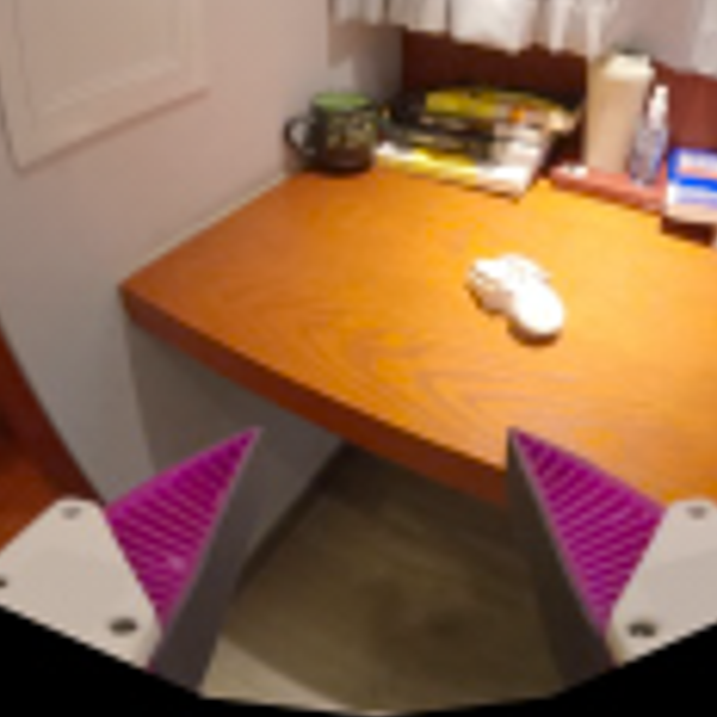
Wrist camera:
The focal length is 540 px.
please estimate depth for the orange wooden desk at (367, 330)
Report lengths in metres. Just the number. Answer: 0.470
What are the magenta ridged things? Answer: Gripper fingers
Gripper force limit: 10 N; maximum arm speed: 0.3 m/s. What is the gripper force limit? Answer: The gripper force limit is 10 N.
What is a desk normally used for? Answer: It gives a flat surface for working, writing or putting things on.
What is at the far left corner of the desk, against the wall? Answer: A dark mug
